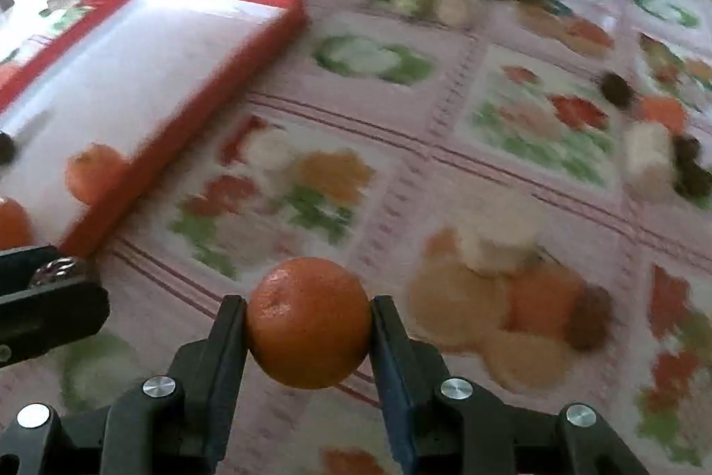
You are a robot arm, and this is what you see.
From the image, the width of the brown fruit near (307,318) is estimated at 0.03 m.
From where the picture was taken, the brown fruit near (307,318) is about 0.10 m away.
